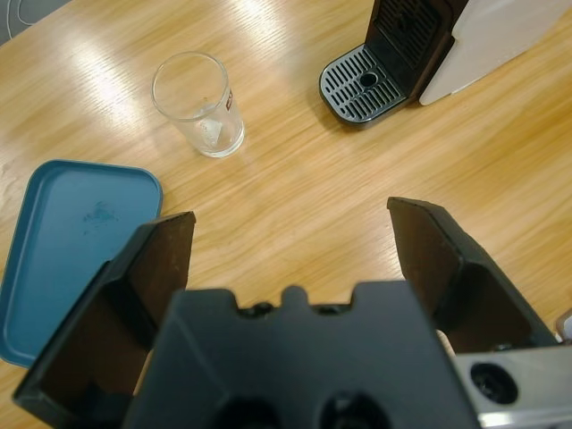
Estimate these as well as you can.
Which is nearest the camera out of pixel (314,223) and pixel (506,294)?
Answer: Checking pixel (314,223) against pixel (506,294), the one with less depth is pixel (506,294).
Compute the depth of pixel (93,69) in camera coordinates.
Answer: In camera coordinates, pixel (93,69) has a depth of 34.5cm.
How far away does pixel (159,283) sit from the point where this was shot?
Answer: Pixel (159,283) is at a depth of 8.9cm.
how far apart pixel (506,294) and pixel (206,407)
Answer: A straight line from pixel (506,294) to pixel (206,407) would be 7.0cm long.
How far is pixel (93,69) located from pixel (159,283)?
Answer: The real-world distance between pixel (93,69) and pixel (159,283) is approximately 40.9cm.
